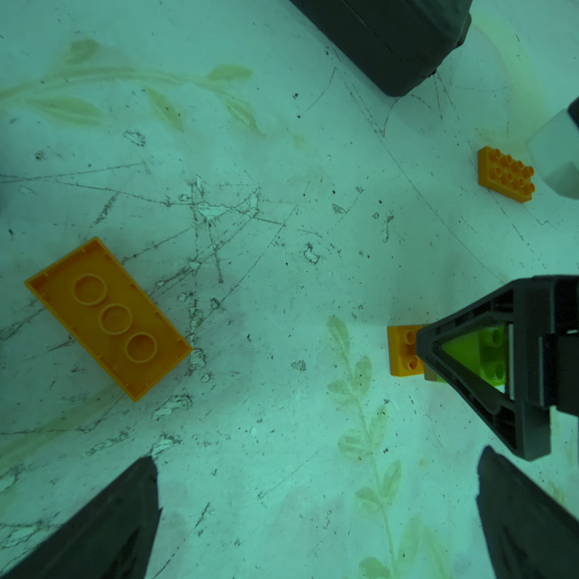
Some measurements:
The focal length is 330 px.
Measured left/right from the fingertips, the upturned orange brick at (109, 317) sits 3.6 inches left.
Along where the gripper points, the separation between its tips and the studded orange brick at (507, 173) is 9.7 inches.
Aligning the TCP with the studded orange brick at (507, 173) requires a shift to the right.
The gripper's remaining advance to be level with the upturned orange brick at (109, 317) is 2.4 inches.
